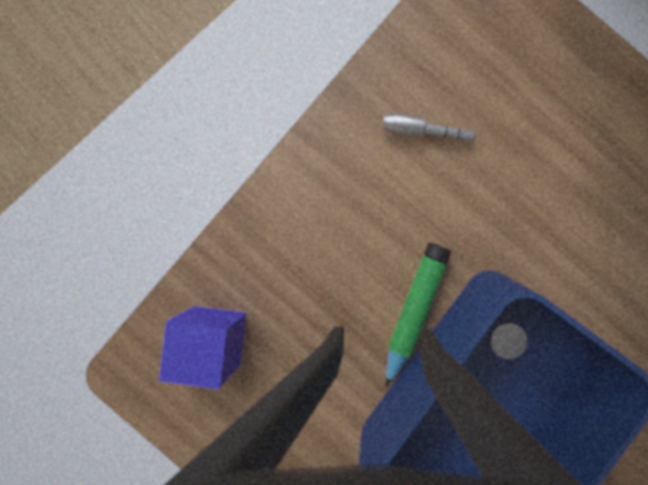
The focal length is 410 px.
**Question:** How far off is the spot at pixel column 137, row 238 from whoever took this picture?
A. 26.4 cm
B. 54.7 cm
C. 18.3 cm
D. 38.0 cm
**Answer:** A. 26.4 cm

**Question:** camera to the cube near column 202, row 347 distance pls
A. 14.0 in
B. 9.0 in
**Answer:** B. 9.0 in

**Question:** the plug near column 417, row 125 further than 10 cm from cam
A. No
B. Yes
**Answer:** B. Yes

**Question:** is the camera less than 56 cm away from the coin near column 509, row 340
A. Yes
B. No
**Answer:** A. Yes

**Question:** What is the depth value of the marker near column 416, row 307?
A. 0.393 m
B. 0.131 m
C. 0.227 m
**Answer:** C. 0.227 m

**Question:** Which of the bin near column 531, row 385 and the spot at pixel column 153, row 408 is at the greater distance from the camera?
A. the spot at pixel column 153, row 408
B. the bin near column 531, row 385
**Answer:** A. the spot at pixel column 153, row 408

